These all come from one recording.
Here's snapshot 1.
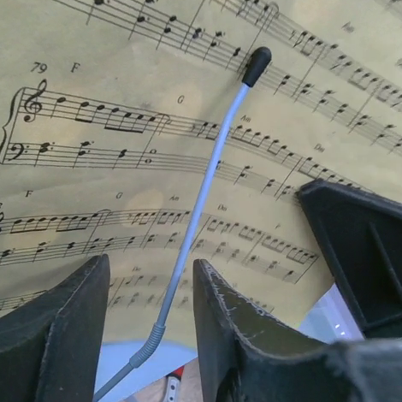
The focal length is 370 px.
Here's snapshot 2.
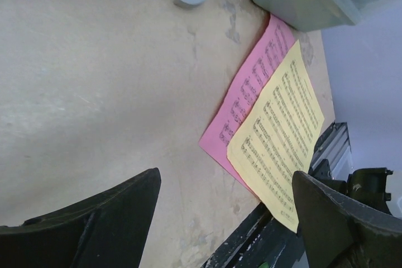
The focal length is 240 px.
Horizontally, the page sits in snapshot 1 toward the left.
